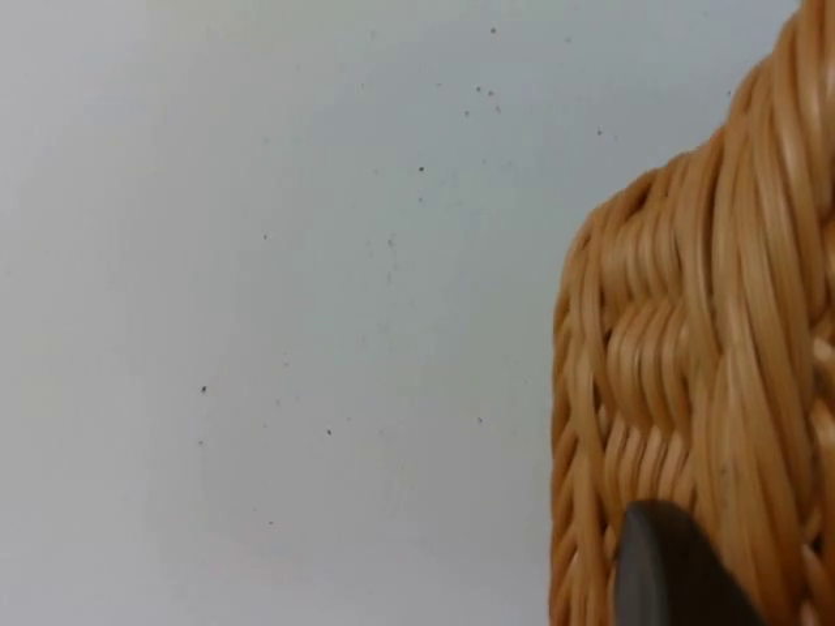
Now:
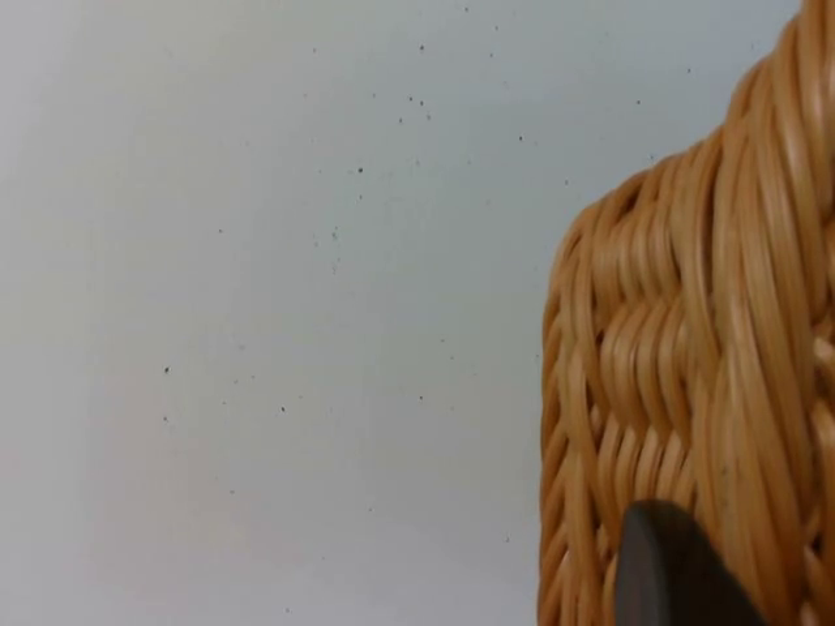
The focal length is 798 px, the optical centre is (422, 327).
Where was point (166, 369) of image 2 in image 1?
[203, 387]
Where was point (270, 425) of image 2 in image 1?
[317, 453]
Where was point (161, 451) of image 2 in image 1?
[197, 482]
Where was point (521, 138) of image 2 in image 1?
[598, 133]
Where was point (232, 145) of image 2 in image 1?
[281, 140]
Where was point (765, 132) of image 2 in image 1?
moved
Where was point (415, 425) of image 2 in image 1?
[476, 454]
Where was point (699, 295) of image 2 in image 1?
moved
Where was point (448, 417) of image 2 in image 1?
[512, 445]
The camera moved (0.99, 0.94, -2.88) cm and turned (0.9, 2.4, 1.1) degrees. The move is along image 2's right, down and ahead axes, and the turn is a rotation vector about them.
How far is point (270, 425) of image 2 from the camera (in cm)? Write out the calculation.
Same point in image 1: (317, 453)
Lens distortion: small
With the camera's turn undone = (317, 453) rotated by (-0.9, -2.4, -1.1) degrees = (285, 469)
Disparity in y = 469 - 425 = 44 px
Pixels from centre = 469 - 327 = 142 px
Depth = (focal length · move down - pixels from centre · move ahead) / disparity = (798 · 0.94 - 142 · (-2.88)) / 44 = (750.12 - (-408.96)) / 44 = 1159.08 / 44 = 26.3 cm
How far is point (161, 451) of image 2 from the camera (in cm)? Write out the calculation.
Same point in image 1: (197, 482)
Lens distortion: small
With the camera's turn undone = (197, 482) rotated by (-0.9, -2.4, -1.1) degrees = (163, 502)
Disparity in y = 502 - 451 = 51 px
Pixels from centre = 502 - 327 = 175 px
Depth = (focal length · move down - pixels from centre · move ahead) / disparity = (798 · 0.94 - 175 · (-2.88)) / 51 = (750.12 - (-504)) / 51 = 1254.12 / 51 = 24.6 cm
